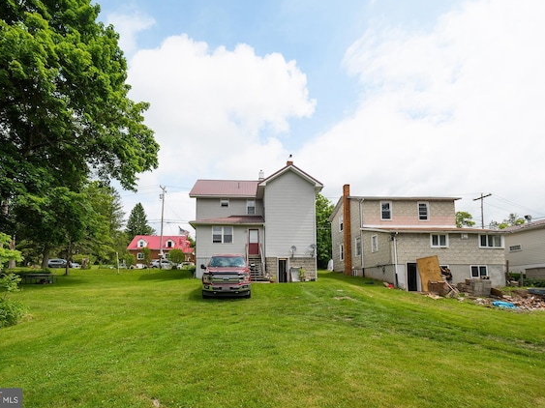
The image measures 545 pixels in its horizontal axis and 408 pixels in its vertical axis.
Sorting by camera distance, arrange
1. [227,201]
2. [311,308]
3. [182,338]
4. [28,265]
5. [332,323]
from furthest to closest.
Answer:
[28,265], [227,201], [311,308], [332,323], [182,338]

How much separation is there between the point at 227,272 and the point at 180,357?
8469mm

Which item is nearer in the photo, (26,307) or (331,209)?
(26,307)

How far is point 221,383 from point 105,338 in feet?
14.5

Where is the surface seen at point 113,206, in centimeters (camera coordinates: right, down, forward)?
(-2642, 41, 5711)

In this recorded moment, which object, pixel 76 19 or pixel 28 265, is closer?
pixel 76 19

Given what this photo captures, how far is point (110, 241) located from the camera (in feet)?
111

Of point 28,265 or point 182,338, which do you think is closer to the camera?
point 182,338

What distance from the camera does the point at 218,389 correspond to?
18.0 ft

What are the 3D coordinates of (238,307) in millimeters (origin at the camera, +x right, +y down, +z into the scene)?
(-1331, 4078, 13558)

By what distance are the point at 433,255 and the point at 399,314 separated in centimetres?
1328

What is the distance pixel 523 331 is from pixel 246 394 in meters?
10.3

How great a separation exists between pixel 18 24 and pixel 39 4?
3192 mm

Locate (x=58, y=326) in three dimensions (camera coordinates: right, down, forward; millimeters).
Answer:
(-6188, 3543, 9899)

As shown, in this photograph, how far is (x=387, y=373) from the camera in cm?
632

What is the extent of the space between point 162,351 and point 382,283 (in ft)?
65.5

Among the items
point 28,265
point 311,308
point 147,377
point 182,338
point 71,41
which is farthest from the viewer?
point 28,265

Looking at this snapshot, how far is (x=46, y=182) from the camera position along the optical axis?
1842 centimetres

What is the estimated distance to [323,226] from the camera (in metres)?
51.0

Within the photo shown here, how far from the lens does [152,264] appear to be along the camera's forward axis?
52602 millimetres

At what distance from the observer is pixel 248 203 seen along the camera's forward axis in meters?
29.6

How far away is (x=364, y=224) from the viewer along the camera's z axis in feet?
97.0

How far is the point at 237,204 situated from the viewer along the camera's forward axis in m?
29.5
